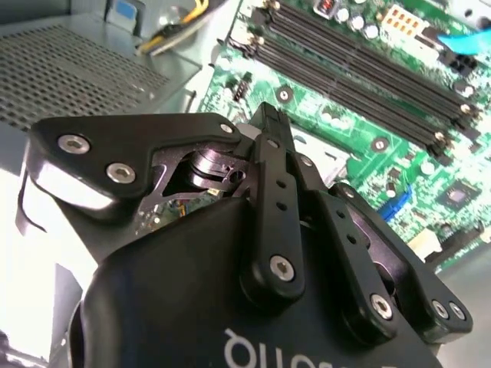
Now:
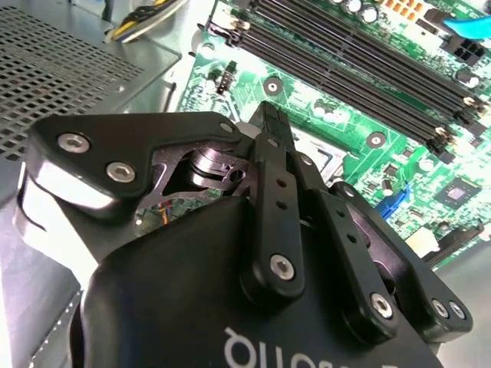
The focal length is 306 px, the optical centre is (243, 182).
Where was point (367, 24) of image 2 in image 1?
[370, 40]
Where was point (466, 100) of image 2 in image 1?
[462, 107]
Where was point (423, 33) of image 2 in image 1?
[421, 47]
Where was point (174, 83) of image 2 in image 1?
[194, 91]
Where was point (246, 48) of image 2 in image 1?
[261, 60]
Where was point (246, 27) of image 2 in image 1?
[261, 42]
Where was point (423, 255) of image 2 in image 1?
[425, 256]
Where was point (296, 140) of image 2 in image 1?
[304, 143]
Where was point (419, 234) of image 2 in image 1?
[422, 236]
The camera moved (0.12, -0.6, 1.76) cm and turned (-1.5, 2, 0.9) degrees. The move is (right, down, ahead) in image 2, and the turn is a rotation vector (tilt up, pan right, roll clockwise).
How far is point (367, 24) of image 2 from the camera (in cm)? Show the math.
Match in image 1: (370, 40)
Lens distortion: small
With the camera's turn undone = (370, 40) rotated by (1.5, -2, -0.9) degrees = (357, 30)
Parallax in x = 357 - 367 = -10 px
Pixels from centre = 357 - 243 = 114 px
Depth = (focal length * move right - pixels from centre * move ahead) / parallax = (306 * 0.12 - 114 * 1.76) / (-10) = (36.72 - 200.64) / (-10) = -163.92 / (-10) = 16.4 cm
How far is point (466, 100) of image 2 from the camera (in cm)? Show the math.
Match in image 1: (462, 107)
Lens distortion: small
With the camera's turn undone = (462, 107) rotated by (1.5, -2, -0.9) degrees = (446, 97)
Parallax in x = 446 - 466 = -20 px
Pixels from centre = 446 - 243 = 203 px
Depth = (focal length * move right - pixels from centre * move ahead) / parallax = (306 * 0.12 - 203 * 1.76) / (-20) = (36.72 - 357.28) / (-20) = -320.56 / (-20) = 16.0 cm
